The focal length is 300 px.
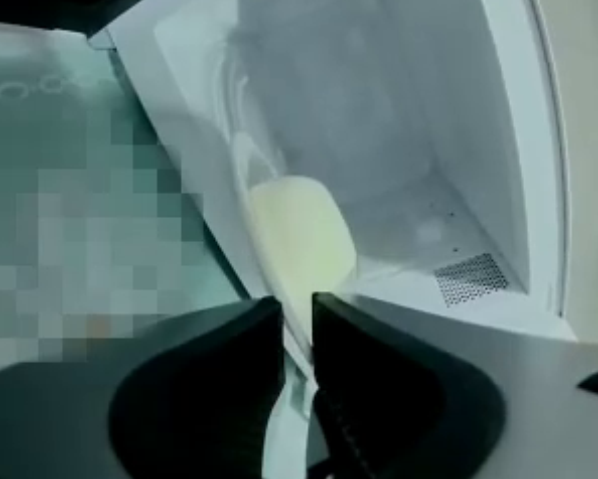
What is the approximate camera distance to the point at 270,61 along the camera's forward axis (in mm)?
355

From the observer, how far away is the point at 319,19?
32.0 cm

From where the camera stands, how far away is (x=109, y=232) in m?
0.15

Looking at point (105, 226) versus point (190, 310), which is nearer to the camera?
point (105, 226)

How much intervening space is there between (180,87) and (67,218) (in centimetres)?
9.7

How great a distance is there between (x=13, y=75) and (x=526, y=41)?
26.9cm

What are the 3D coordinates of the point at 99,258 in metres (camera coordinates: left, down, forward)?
(0.102, 0.014, 0.143)

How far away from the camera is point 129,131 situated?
0.560ft

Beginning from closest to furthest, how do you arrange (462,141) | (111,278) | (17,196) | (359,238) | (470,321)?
(17,196)
(111,278)
(470,321)
(462,141)
(359,238)

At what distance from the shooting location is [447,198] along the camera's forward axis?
1.178 feet

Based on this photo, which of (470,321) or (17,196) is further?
(470,321)

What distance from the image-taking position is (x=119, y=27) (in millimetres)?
132

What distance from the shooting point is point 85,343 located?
0.14 metres

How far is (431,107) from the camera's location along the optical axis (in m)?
0.34

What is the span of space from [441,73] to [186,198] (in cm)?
27.7

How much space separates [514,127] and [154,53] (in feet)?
0.71

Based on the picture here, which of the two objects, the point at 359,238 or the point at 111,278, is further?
the point at 359,238

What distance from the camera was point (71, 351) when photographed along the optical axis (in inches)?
5.29

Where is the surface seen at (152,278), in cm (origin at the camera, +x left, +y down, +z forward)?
(8.6, 2.6, 17.4)

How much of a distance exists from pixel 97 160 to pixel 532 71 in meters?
0.25

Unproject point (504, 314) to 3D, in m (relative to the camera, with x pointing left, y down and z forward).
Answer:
(-0.165, 0.069, 0.231)

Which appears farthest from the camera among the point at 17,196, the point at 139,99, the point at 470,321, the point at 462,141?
the point at 462,141

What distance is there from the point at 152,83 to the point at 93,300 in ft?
0.41
